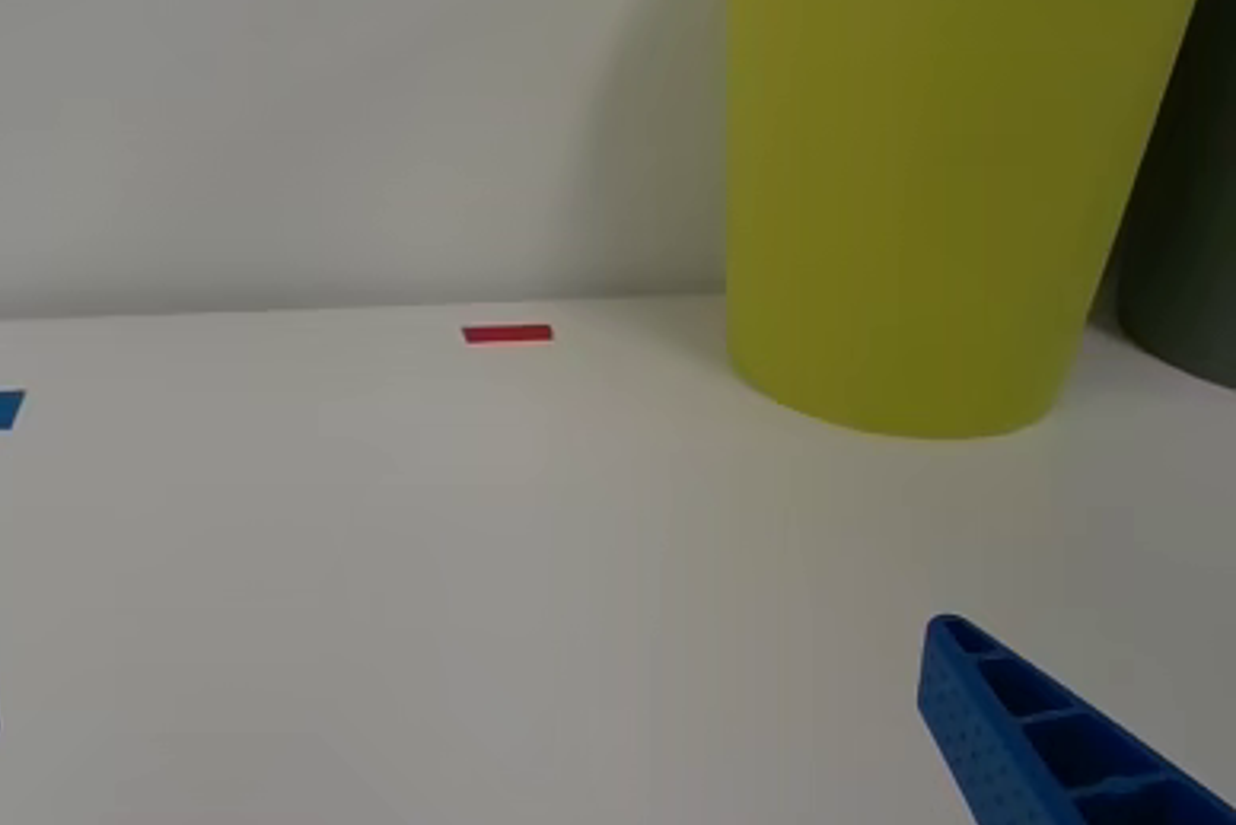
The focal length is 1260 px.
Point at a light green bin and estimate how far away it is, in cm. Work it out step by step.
Pixel: (966, 148)
Edges: (727, 149), (1145, 149)
Size in the image = 1145 − 727 = 418 px
Physical size ≈ 16.3 cm
Distance = focal length × physical size ÷ size in the image = 1260 × 16.3 ÷ 418 = 49.1 cm
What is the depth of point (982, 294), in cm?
50.1
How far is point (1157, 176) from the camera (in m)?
0.591
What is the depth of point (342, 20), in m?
0.612
